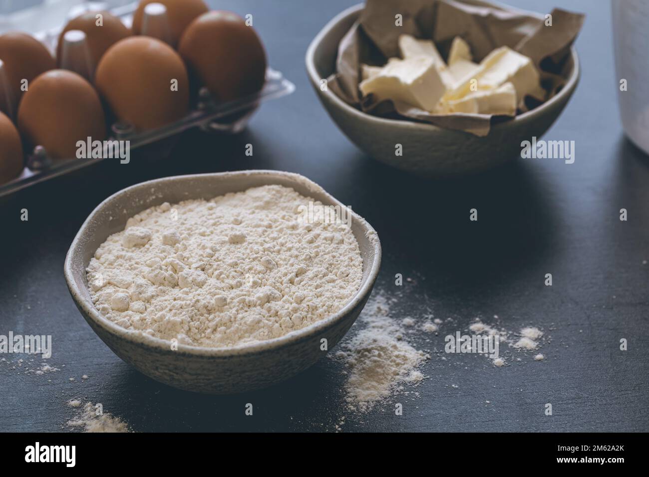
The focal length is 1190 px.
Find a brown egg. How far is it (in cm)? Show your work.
Location: (143, 82)
Opposite edges: (108, 49), (181, 118)
Span in the image = √((181 − 108)² + (118 − 49)²) = 100 px
Actual span ≈ 5.1 cm
Depth = focal length × actual span / span in the image = 1190 × 5.1 / 100 = 60.7 cm
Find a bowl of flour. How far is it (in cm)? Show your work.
Location: (222, 277)
Opposite edges: (67, 282), (378, 267)
Span in the image = √((378 − 67)² + (282 − 267)²) = 311 px
Actual span ≈ 12.9 cm
Depth = focal length × actual span / span in the image = 1190 × 12.9 / 311 = 49.4 cm
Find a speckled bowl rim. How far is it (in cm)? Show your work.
Location: (240, 349)
Opposite edges: (69, 286), (378, 268)
Span in the image = √((378 − 69)² + (286 − 268)²) = 310 px
Actual span ≈ 12.1 cm
Depth = focal length × actual span / span in the image = 1190 × 12.1 / 310 = 46.4 cm
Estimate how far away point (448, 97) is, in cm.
60.8
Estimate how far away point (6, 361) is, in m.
0.513
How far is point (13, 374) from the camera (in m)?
0.506
